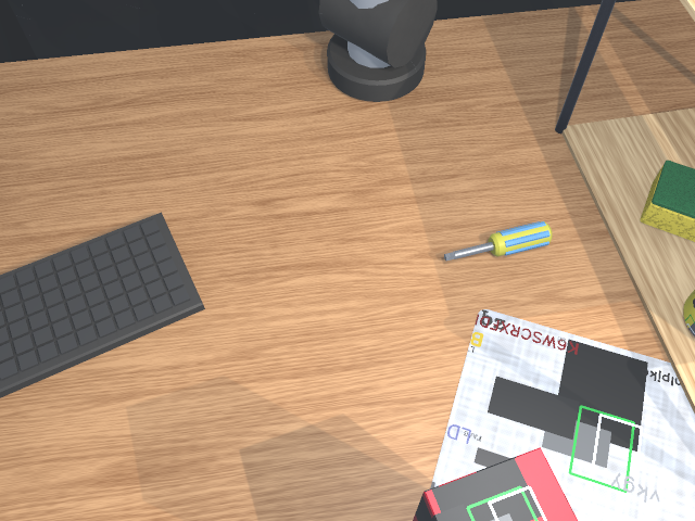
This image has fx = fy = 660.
From the camera, pixel <419, 151> is more distant than pixel <2, 287> by 12 centimeters.
From the camera, pixel <81, 43> is more distant than the screwdriver at <509, 241> by 111 centimeters.
From the camera, pixel <305, 227> is more distant than pixel <493, 436> by 13 centimeters.
Pixel <658, 134> lies at roughly 79 centimeters from the camera.
The distance between the camera and pixel <440, 29> comes out to 90 centimeters.
